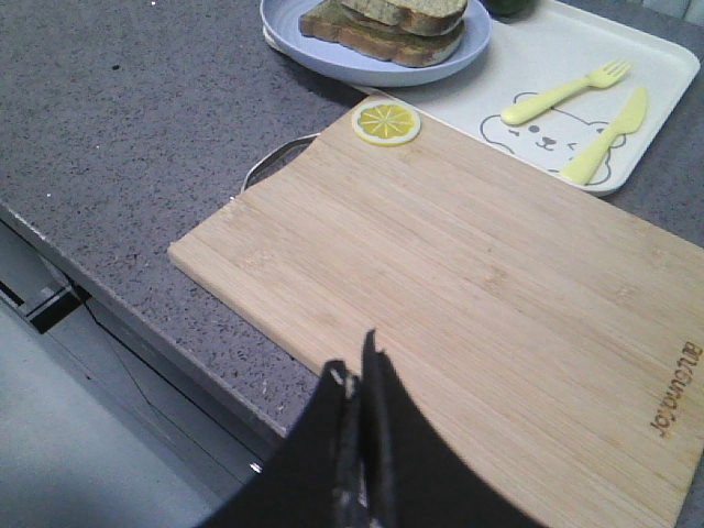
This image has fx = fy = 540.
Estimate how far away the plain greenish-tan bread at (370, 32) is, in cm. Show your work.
Physical size ≈ 15.2 cm
Opposite edges: (299, 21), (455, 47)
Size in pixels = sqrt((455 - 299)^2 + (47 - 21)^2) = 158 px
Depth = focal length * physical size / size in pixels = 540 * 15.2 / 158 = 51.9 cm
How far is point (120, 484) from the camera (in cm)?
105.5
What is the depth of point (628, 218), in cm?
39.7
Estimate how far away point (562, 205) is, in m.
0.404
